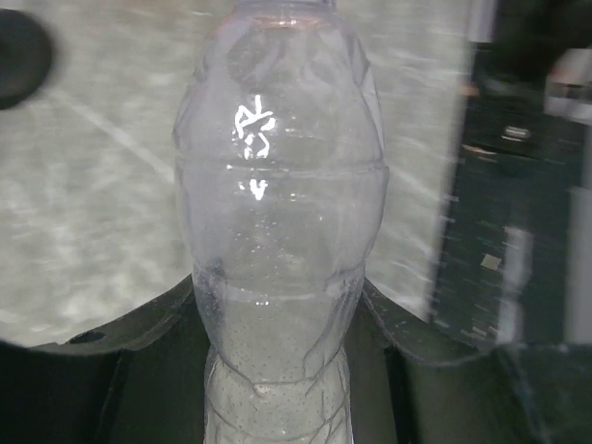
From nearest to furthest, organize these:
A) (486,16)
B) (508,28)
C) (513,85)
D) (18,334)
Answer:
(18,334) → (508,28) → (513,85) → (486,16)

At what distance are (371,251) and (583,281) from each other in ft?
0.605

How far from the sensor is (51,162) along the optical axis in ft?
1.166

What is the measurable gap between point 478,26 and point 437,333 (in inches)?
16.53

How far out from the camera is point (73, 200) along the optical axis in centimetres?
34.5

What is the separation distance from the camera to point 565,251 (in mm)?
328

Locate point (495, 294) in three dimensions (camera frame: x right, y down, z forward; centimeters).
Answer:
(17.0, 6.2, 31.8)

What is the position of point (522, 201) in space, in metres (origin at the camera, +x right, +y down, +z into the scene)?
(0.206, -0.018, 0.339)

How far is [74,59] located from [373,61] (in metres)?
0.305

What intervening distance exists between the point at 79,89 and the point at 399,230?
0.340m

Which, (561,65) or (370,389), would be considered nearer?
(370,389)

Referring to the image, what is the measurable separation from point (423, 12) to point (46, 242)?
0.435 metres

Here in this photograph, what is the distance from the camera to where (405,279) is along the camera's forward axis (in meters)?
0.325

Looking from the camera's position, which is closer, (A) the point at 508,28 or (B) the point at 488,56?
(A) the point at 508,28

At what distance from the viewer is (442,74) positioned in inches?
14.93

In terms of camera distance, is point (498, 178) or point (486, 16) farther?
point (486, 16)

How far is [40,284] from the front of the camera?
32.5 cm

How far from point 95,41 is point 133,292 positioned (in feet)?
0.871

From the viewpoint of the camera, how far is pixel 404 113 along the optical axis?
36.8 cm

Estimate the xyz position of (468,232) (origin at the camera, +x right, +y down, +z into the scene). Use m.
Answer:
(0.154, 0.009, 0.334)

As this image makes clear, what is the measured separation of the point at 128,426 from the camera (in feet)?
0.219

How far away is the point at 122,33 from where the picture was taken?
0.394 m

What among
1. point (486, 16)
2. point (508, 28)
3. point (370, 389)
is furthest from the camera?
point (486, 16)
